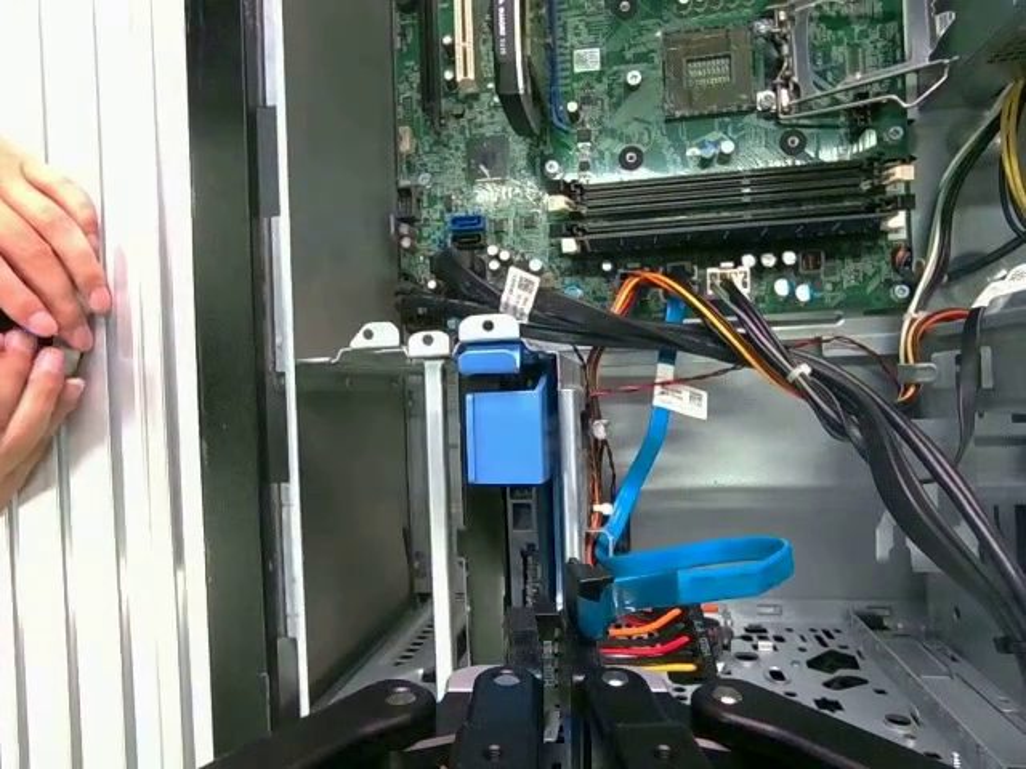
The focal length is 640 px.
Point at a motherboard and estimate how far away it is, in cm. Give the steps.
Location: (585, 143)
Edge pixels: (398, 157), (909, 157)
Span in the image = 909 − 398 = 511 px
Actual span ≈ 24.7 cm
Depth = focal length × actual span / span in the image = 640 × 24.7 / 511 = 30.9 cm
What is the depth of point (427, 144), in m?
0.33
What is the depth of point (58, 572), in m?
0.40
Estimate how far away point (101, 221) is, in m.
0.39
